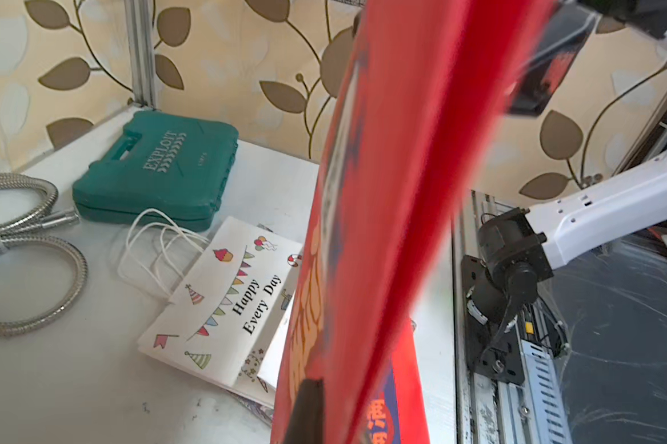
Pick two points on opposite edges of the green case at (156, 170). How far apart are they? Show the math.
Actual size ≈ 19.0 cm
Edge pixels: (96, 161), (225, 182)
Size in pixels = sqrt((225 - 96)^2 + (182 - 161)^2) = 131 px
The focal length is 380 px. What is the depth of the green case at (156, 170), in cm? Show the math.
Distance = focal length * actual size / size in pixels = 380 * 19.0 / 131 = 55.1 cm
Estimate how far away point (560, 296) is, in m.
0.61
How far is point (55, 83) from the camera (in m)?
0.66
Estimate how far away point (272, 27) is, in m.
0.76
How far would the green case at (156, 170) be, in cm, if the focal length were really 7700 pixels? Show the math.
Distance = focal length * actual size / size in pixels = 7700 * 19.0 / 131 = 1116.8 cm
